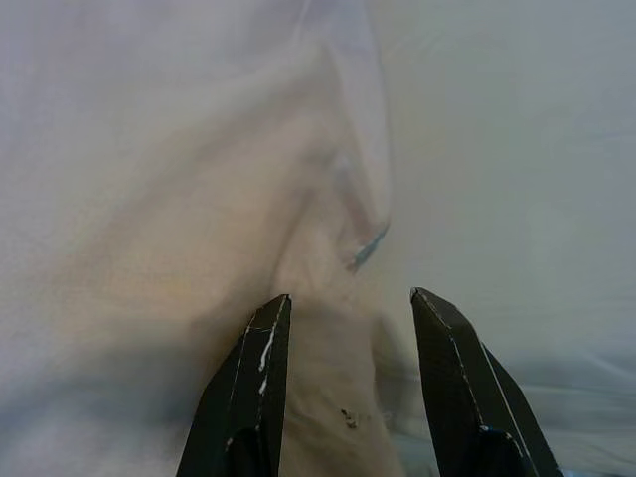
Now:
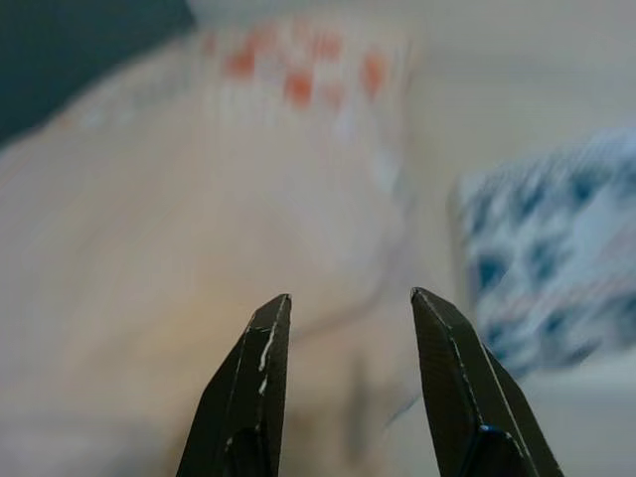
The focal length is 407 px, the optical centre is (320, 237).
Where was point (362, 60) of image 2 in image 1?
out of view
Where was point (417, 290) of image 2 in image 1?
on the gripper
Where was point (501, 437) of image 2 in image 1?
on the gripper
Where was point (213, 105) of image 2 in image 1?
out of view
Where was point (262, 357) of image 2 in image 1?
on the gripper
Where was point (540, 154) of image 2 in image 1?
out of view
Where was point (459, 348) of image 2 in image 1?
on the gripper
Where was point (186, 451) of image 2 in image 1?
on the gripper
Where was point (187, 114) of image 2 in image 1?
out of view
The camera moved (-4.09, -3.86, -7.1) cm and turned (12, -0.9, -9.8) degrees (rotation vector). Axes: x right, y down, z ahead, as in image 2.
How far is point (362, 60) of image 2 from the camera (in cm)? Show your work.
Match in image 1: out of view, so can't triangulate
Estimated depth ~ 30.6 cm
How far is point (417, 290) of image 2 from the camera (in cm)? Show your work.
Match in image 1: it moves with the camera, so can't triangulate
Estimated depth ~ 10.7 cm
